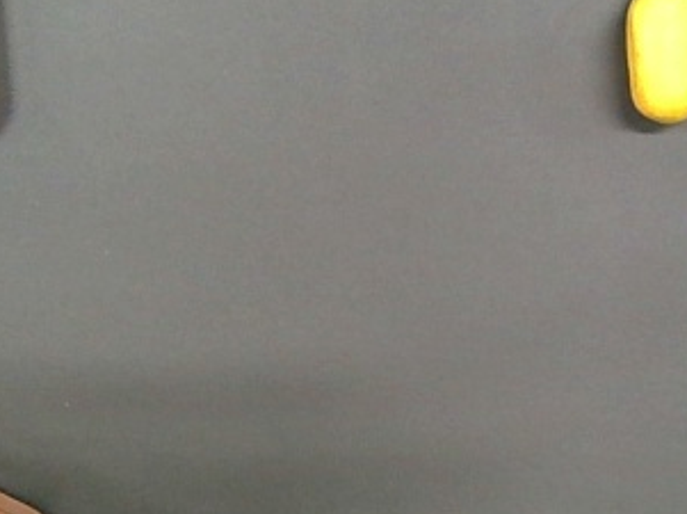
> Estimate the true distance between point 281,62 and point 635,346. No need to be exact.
29 centimeters
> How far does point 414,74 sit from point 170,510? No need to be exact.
34 centimeters
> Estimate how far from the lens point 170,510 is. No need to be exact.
63 centimeters
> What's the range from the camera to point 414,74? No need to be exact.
55 centimeters
